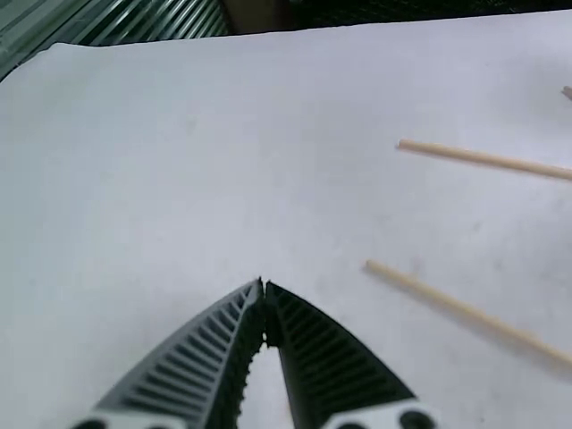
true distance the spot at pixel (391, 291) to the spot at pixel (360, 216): 6 centimeters
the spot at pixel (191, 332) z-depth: 10 centimeters
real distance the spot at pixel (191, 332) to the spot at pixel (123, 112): 36 centimeters
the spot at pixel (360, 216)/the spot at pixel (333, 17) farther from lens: the spot at pixel (333, 17)
